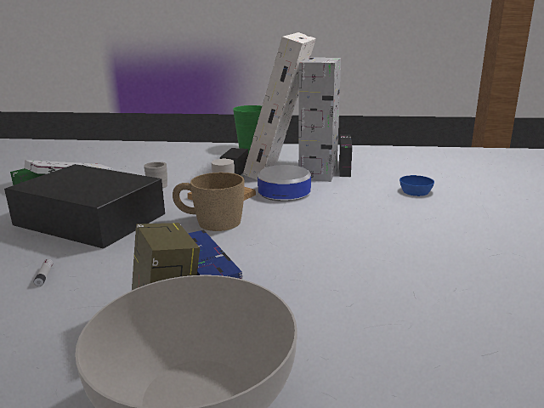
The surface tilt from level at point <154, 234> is 10 degrees.
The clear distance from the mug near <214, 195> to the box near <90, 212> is 2.4 centimeters.
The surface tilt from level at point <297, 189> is 90 degrees.
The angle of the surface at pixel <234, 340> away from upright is 47 degrees.
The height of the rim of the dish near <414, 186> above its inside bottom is 1.5 centimeters.
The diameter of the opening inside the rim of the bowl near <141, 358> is 15.2 centimeters.
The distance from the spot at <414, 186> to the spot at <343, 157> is 14.2 centimeters.
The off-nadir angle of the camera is 68 degrees.
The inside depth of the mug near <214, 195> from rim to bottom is 5.9 centimeters.
